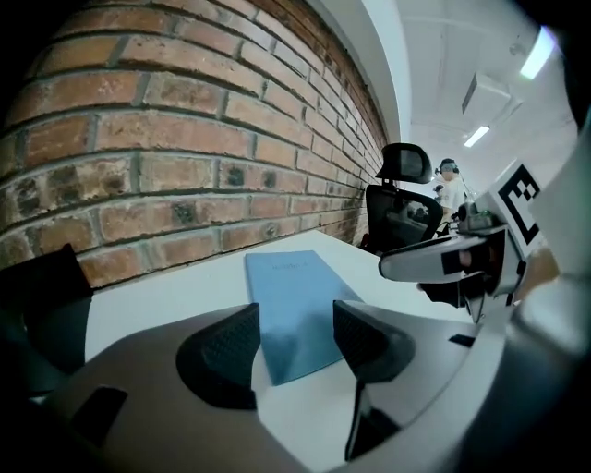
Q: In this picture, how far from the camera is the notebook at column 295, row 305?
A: 14.3 cm
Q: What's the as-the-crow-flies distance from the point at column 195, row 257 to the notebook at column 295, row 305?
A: 19.2 cm
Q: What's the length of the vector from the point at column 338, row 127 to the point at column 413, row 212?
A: 49.0 cm
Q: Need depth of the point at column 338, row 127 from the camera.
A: 40.2 cm
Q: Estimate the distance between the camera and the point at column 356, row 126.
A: 50.2 cm
